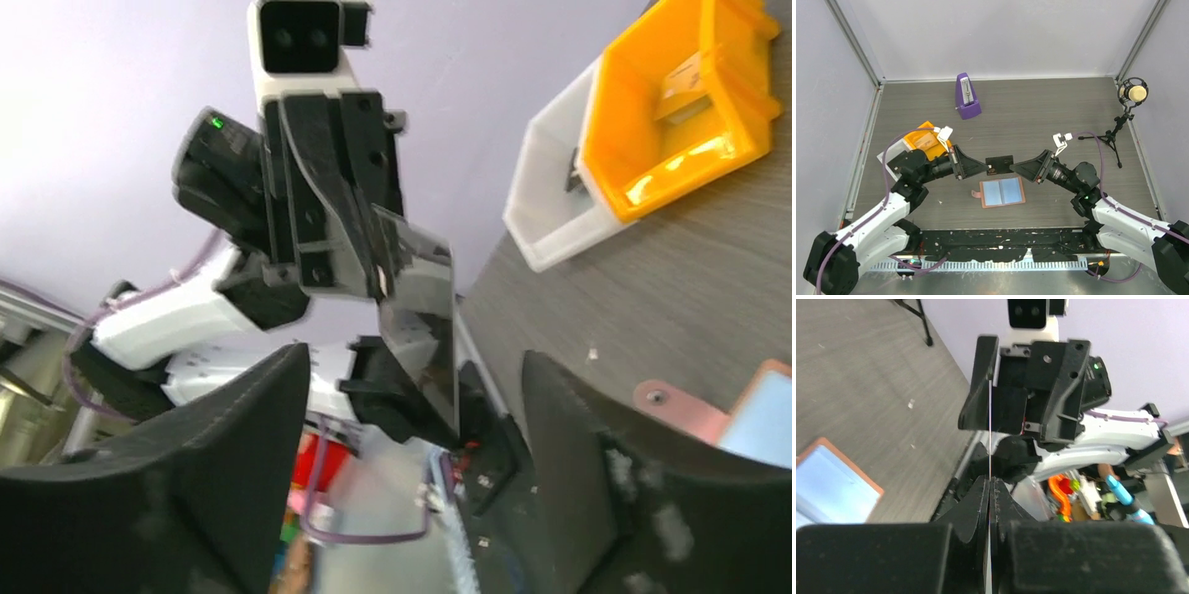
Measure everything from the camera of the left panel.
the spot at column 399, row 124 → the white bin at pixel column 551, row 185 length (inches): 13
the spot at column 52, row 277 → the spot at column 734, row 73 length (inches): 32
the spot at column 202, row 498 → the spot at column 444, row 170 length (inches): 28
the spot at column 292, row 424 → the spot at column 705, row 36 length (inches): 15
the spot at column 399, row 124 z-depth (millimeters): 297
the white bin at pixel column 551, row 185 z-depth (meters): 0.57
